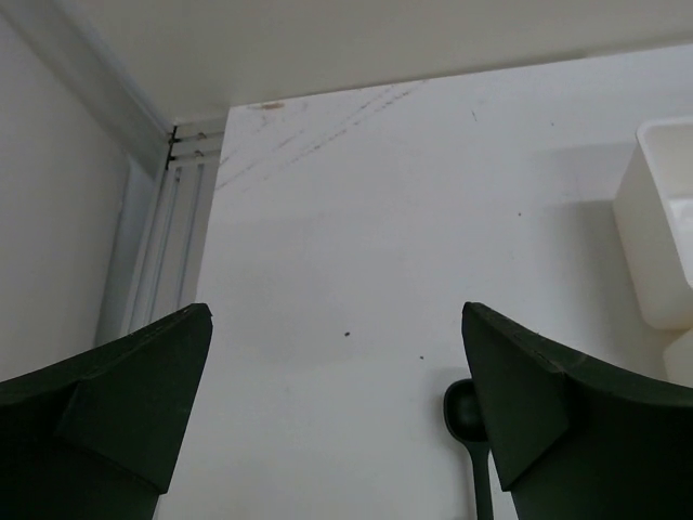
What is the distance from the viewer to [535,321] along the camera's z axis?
13.83 inches

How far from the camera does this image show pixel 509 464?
10.8 centimetres

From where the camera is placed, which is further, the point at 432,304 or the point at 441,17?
the point at 441,17

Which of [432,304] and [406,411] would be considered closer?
[406,411]

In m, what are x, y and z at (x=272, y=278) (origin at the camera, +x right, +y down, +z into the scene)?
(-0.075, 0.012, 0.413)

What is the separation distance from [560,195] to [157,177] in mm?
459

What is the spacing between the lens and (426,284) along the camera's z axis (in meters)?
0.383

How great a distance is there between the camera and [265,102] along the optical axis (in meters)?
0.525

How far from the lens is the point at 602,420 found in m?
0.068

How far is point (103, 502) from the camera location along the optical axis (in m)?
0.087

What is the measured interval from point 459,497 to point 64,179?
48.3 centimetres

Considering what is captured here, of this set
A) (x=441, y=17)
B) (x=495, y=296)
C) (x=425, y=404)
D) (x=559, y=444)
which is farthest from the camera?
(x=441, y=17)

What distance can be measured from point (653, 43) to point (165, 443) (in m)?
0.594

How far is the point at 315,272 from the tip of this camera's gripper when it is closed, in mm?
260

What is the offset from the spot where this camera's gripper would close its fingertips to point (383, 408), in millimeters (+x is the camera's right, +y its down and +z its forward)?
(33, 99, 192)

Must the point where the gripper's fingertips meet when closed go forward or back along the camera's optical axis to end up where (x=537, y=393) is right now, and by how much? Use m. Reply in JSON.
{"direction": "back", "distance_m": 0.059}

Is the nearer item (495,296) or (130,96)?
(495,296)

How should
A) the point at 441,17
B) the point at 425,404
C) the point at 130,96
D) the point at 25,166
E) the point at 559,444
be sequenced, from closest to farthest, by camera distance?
the point at 559,444
the point at 425,404
the point at 25,166
the point at 441,17
the point at 130,96

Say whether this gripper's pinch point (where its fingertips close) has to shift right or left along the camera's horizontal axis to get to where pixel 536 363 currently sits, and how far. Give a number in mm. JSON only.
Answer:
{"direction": "right", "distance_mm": 46}

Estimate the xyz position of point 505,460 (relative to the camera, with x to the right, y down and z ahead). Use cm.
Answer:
(4.1, 5.1, 11.0)

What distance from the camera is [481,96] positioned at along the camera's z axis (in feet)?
1.530

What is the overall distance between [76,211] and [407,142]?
0.369 m

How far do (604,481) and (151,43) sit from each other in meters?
0.535

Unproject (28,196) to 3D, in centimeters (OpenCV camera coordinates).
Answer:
(-30.5, -6.6, 39.8)

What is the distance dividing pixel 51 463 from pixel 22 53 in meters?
0.486

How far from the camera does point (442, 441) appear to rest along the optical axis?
0.324 meters

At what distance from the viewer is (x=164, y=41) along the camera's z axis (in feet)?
1.475
